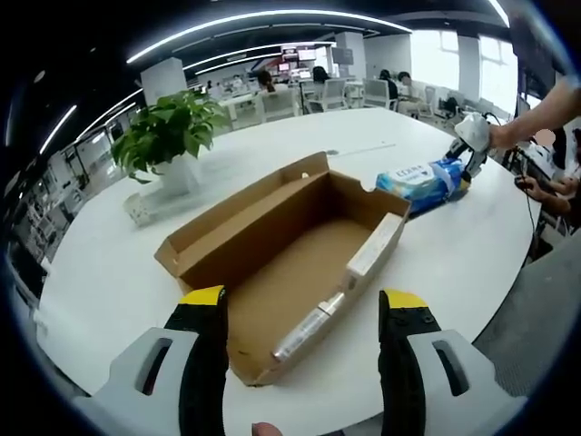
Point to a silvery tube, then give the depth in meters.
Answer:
(309,331), 0.187 meters

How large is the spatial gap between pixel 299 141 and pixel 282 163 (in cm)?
18.3

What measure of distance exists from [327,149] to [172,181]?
50.0cm

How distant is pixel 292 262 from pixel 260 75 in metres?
2.46

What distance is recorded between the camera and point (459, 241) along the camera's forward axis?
10.55 inches

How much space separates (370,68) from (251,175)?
22.484 ft

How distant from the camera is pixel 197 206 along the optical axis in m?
0.45

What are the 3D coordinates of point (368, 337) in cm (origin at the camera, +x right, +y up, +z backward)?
(8.7, -15.9, -19.2)

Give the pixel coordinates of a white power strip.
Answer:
(145,207)

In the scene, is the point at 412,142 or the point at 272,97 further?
the point at 272,97

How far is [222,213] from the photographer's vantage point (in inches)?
14.56

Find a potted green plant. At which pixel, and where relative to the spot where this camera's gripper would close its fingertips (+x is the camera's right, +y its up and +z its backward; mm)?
(172, 135), offset (-314, 239, -258)

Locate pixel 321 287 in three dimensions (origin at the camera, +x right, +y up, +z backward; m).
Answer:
(0.033, -0.108, -0.255)

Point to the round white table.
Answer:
(90, 272)

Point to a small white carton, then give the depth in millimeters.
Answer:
(374, 246), 225 millimeters

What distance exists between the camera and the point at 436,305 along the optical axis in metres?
0.20

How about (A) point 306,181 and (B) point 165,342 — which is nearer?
(B) point 165,342

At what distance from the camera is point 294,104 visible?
221.0cm

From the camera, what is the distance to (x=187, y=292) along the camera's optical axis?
0.18 metres

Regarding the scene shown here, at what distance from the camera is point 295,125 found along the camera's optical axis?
2.867 feet

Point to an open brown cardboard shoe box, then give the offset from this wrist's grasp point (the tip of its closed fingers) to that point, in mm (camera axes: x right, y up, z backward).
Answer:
[290, 262], offset (-10, -31, -170)

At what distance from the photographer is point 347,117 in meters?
0.92

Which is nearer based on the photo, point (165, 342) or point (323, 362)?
point (165, 342)
